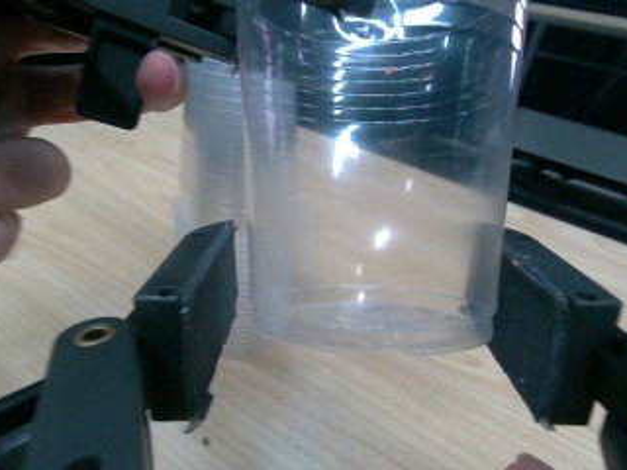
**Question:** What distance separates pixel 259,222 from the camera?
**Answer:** 8.3 centimetres

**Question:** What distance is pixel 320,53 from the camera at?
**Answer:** 7.4 centimetres

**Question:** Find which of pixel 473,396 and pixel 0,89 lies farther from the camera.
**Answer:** pixel 473,396

